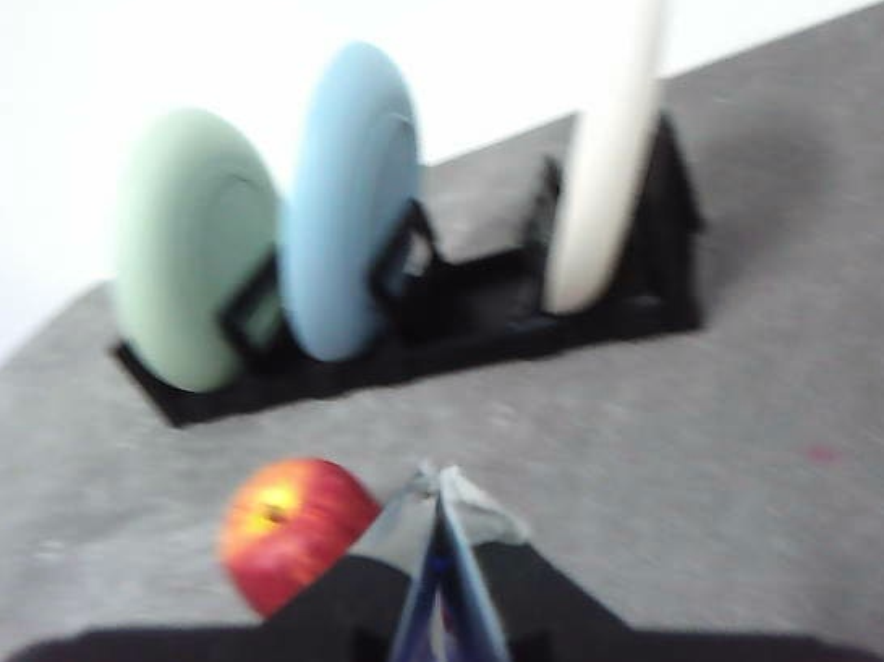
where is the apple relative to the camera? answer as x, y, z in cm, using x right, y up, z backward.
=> [-5.9, -6.9, -30.5]
